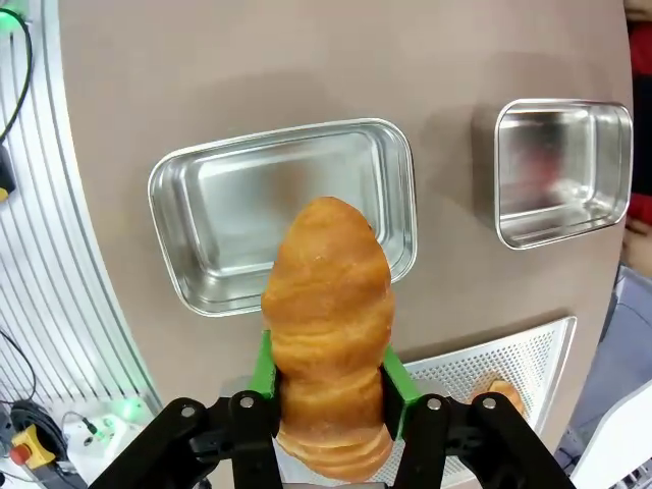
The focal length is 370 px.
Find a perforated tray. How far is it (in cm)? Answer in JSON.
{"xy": [528, 359], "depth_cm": 42.1}
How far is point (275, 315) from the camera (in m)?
0.116
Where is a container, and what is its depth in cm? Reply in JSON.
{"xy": [555, 183], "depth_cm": 32.9}
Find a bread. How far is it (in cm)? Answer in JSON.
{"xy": [327, 297], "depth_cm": 11.0}
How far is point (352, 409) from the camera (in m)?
0.113
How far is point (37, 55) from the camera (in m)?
0.319
